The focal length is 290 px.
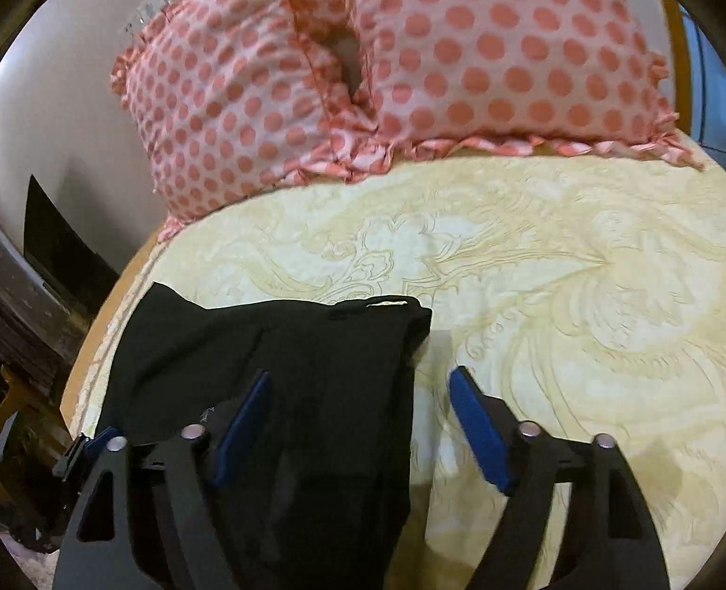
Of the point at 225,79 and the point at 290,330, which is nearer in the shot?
the point at 290,330

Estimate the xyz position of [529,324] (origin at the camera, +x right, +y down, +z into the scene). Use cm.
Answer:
(9.1, 1.6, 14.0)

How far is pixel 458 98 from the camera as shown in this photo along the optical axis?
0.229m

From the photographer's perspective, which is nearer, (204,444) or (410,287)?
(204,444)

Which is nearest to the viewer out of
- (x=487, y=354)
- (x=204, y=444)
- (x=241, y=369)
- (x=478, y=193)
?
(x=204, y=444)

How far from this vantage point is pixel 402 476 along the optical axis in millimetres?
108

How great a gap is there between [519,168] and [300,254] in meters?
0.220

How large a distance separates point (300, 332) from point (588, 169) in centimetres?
28.4

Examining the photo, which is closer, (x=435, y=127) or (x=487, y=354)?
(x=487, y=354)

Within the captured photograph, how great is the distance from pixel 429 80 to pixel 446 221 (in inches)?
6.35

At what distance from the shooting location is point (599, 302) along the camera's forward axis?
0.413 ft

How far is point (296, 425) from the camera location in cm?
12.4

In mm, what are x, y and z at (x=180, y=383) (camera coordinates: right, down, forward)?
(-137, 66, 178)

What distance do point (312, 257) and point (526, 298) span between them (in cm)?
17.1

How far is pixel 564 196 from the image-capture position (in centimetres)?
18.3

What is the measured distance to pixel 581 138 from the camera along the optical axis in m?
0.203

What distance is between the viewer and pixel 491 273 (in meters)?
0.168

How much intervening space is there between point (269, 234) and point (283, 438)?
0.235m

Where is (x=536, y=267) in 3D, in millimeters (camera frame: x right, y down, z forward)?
(109, -17, 158)

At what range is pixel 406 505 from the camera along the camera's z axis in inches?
4.04

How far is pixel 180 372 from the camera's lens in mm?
185

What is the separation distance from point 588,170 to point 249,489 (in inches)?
13.57

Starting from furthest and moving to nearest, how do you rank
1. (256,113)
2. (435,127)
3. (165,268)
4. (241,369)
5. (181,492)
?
(165,268), (256,113), (435,127), (241,369), (181,492)
